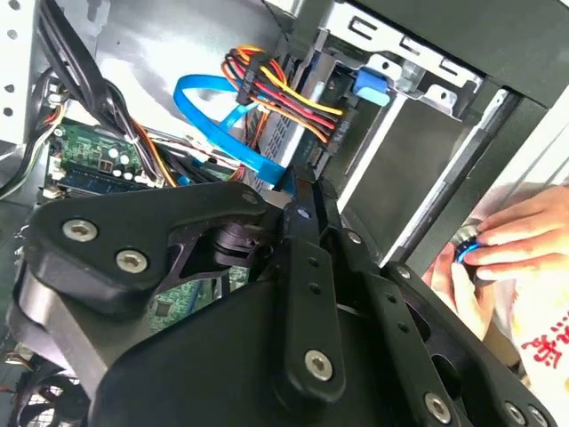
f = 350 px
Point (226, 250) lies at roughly 0.109 m from the camera.
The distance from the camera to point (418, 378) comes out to 0.069 m.
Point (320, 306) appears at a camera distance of 0.076 m.
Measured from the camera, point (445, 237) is 0.200 m away.
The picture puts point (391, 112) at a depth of 0.177 m.
